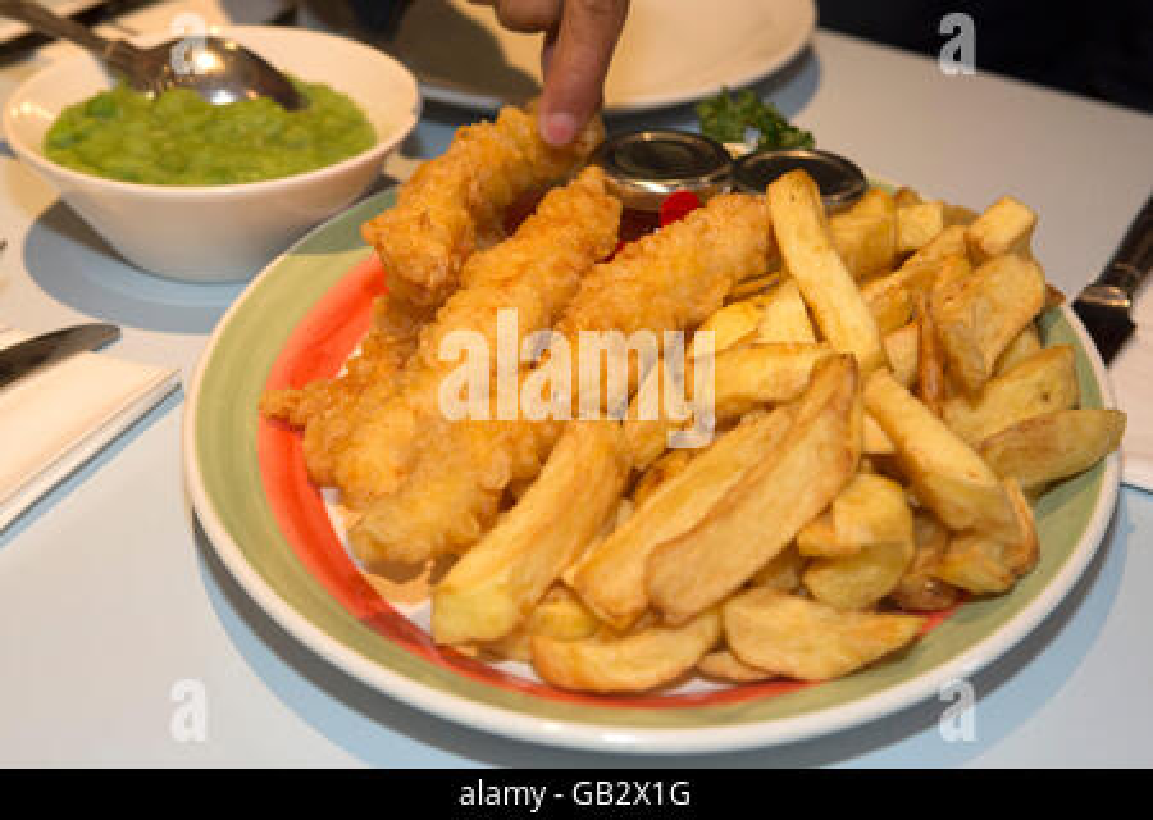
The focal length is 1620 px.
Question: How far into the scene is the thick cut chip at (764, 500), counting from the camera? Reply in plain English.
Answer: The depth of the thick cut chip at (764, 500) is 0.416 m.

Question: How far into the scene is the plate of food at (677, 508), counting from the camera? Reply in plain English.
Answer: The depth of the plate of food at (677, 508) is 0.430 m.

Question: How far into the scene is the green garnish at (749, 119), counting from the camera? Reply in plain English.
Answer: The depth of the green garnish at (749, 119) is 0.659 m.

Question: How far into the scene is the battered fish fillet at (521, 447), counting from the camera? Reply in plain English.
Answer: The depth of the battered fish fillet at (521, 447) is 0.456 m.

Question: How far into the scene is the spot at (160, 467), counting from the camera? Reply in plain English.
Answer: The depth of the spot at (160, 467) is 0.520 m.

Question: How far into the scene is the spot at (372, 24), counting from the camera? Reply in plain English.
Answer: The depth of the spot at (372, 24) is 0.766 m.

